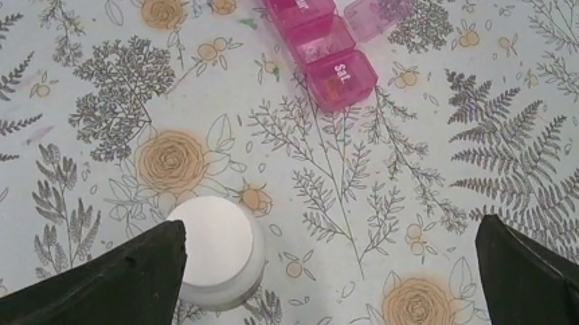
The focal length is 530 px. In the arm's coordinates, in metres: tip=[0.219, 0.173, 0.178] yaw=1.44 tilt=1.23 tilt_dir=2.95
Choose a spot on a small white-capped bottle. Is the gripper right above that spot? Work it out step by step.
Small white-capped bottle: pixel (218, 250)
Where the gripper would land: (290, 298)
Error right in the image ≈ -0.036 m
Error up in the image ≈ 0.009 m
Image right, in the arm's axes = (cos(yaw), sin(yaw)) = (cos(1.44), sin(1.44)) = (0.130, 0.991)
Image up, in the arm's axes = (-sin(yaw), cos(yaw)) = (-0.991, 0.130)
Move = error right × image right + error up × image up = -0.036 × (0.130, 0.991) + 0.009 × (-0.991, 0.130) = (-0.014, -0.035) m
New position = tip + move = (0.219, 0.173) + (-0.014, -0.035) = (0.205, 0.138) m
Length of the move = √((-0.014)² + (-0.035)²) = 0.038 m
Lined up (within 0.02 m)? 0.038 ≥ 0.02, so no
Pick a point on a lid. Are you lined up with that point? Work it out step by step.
Lid: pixel (376, 10)
Where the gripper would land: (290, 298)
Error right in the image ≈ 0.055 m
Error up in the image ≈ 0.198 m
Image right, in the arm's axes = (cos(yaw), sin(yaw)) = (cos(1.44), sin(1.44)) = (0.130, 0.991)
Image up, in the arm's axes = (-sin(yaw), cos(yaw)) = (-0.991, 0.130)
Move = error right × image right + error up × image up = 0.055 × (0.130, 0.991) + 0.198 × (-0.991, 0.130) = (-0.189, 0.080) m
New position = tip + move = (0.219, 0.173) + (-0.189, 0.080) = (0.030, 0.253) m
Length of the move = √((-0.189)² + 0.080²) = 0.205 m
Lined up (within 0.02 m)? 0.205 ≥ 0.02, so no
